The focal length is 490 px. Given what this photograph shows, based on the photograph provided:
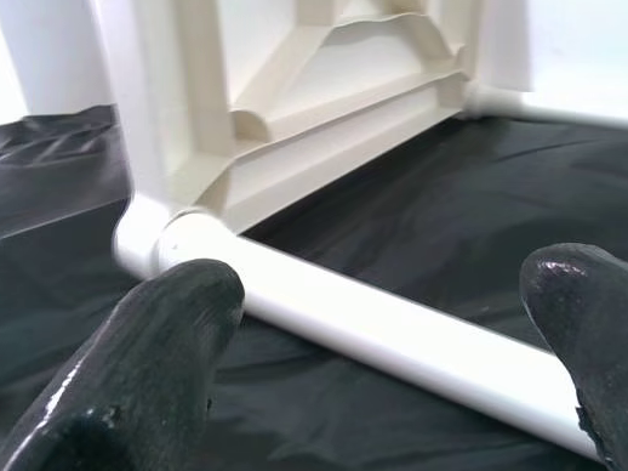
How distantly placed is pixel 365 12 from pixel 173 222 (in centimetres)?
25.4

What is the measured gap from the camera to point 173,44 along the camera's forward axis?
0.27m

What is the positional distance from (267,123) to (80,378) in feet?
0.96

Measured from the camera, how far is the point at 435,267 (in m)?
0.32

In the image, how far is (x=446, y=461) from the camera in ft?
0.63

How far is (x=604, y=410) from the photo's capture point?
0.246 feet

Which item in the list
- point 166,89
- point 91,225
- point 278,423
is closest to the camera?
point 278,423

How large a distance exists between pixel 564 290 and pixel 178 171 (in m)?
0.26

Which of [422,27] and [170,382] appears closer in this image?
[170,382]

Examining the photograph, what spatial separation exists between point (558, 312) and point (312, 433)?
5.71 inches

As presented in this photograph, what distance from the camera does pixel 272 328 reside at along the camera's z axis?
277 mm

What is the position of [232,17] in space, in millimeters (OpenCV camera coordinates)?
(-53, -143, 320)

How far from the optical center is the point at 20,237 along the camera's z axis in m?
0.37

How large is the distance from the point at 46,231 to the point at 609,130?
0.58m

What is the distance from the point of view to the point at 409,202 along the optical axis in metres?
0.42

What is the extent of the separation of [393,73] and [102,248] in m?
0.32

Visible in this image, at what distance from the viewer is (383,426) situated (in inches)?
8.25

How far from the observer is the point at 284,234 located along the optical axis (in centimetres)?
37.3

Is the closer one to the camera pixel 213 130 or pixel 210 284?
pixel 210 284

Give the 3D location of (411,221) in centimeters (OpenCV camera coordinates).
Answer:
(7.8, -1.2, 38.8)

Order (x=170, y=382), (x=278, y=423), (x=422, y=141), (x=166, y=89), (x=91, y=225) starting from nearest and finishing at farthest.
1. (x=170, y=382)
2. (x=278, y=423)
3. (x=166, y=89)
4. (x=91, y=225)
5. (x=422, y=141)

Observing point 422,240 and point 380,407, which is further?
point 422,240

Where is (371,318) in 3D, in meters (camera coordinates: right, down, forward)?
(0.028, 0.039, 0.236)
